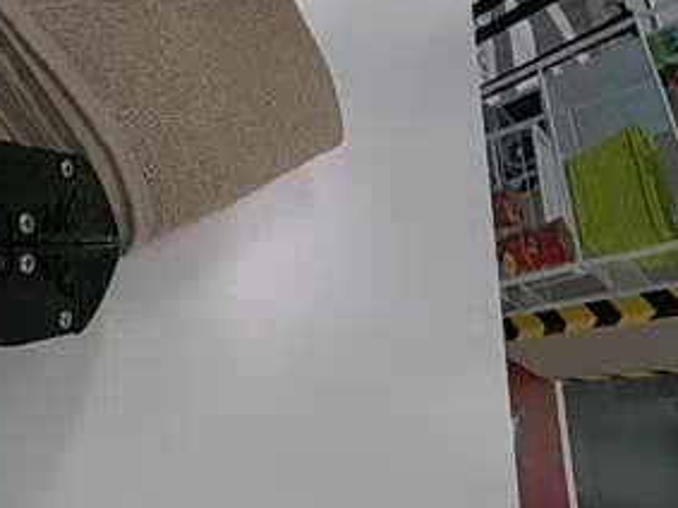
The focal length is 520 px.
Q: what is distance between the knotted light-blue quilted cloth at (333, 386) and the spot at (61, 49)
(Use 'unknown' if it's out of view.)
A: unknown
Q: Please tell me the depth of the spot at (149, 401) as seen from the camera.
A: Approximately 21.5cm
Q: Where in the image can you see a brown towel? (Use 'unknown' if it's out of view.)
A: (197, 87)
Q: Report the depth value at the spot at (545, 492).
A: Approximately 248.6cm
